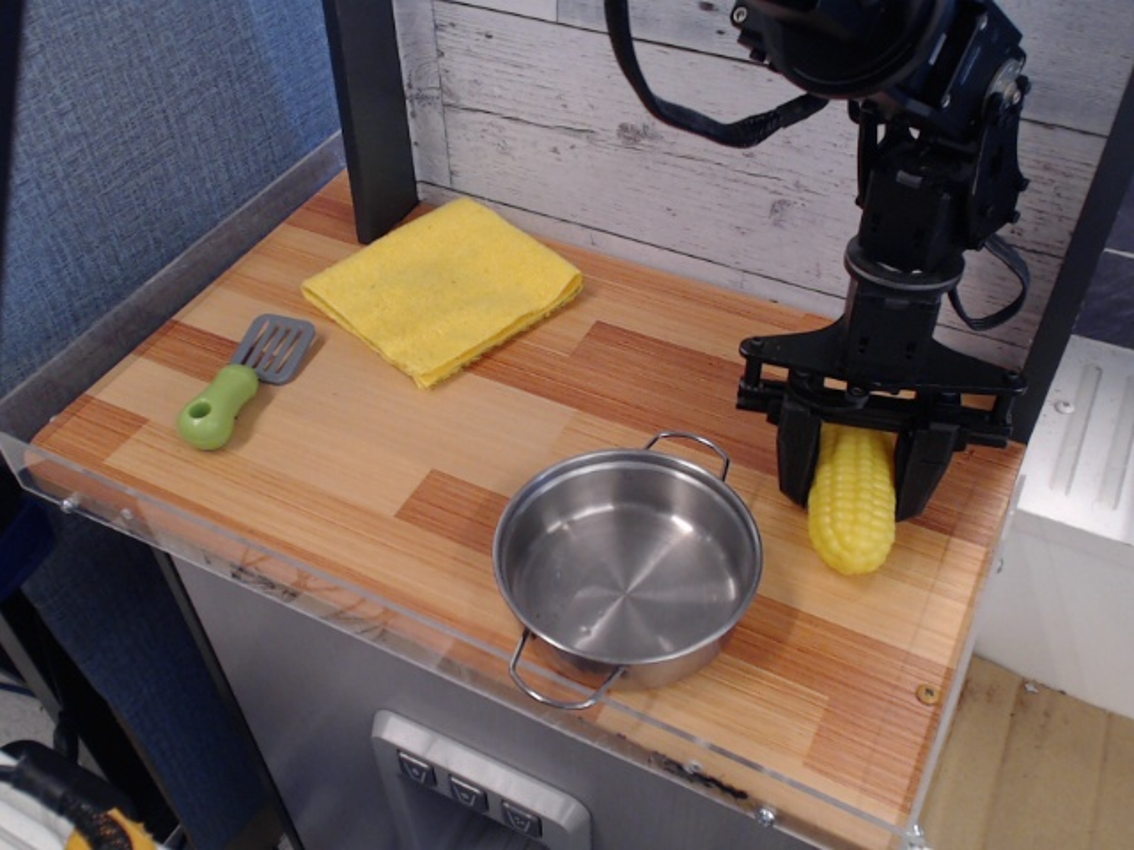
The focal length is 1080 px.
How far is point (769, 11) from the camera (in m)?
0.246
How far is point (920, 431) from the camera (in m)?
0.400
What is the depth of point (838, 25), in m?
0.241
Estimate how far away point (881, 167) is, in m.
0.351
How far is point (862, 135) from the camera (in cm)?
35.2
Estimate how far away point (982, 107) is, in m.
0.318
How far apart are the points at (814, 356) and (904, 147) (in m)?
0.082
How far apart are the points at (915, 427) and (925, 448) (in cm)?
1.1
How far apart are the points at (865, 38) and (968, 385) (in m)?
0.174
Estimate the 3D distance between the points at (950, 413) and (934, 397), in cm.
0.9
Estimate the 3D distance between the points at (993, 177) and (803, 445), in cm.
12.2
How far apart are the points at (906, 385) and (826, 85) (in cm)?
14.5
